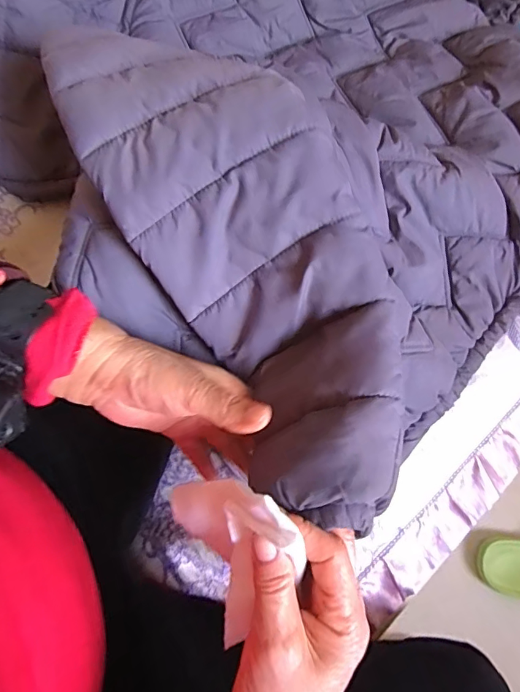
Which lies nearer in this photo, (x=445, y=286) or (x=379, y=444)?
(x=379, y=444)

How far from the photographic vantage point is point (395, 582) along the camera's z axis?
0.46 metres

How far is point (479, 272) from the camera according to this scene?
16.84 inches

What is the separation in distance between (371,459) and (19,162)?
0.54 m

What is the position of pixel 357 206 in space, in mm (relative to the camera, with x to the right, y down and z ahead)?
(75, -106, 309)

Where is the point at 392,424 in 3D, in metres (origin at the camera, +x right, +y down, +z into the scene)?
(0.085, 0.047, 0.273)

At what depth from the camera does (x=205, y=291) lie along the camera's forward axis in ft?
1.09

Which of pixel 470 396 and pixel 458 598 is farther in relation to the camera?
pixel 458 598

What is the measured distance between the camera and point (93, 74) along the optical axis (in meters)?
0.34

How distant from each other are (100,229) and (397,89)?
0.40 meters

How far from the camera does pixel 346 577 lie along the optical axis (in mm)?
249

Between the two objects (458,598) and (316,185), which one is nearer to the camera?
(316,185)

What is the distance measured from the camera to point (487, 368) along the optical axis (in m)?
0.45

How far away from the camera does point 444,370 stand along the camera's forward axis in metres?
0.41

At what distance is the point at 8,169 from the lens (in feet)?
1.80

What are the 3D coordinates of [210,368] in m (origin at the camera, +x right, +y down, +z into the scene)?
(-0.032, 0.013, 0.314)

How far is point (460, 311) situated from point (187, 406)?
0.31m

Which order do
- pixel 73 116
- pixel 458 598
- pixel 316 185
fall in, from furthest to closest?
pixel 458 598, pixel 73 116, pixel 316 185

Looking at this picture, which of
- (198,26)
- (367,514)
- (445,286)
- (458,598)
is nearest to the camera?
(367,514)

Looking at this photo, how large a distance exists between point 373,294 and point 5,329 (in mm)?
229

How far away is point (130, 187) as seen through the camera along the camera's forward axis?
313mm

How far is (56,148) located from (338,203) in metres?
0.40
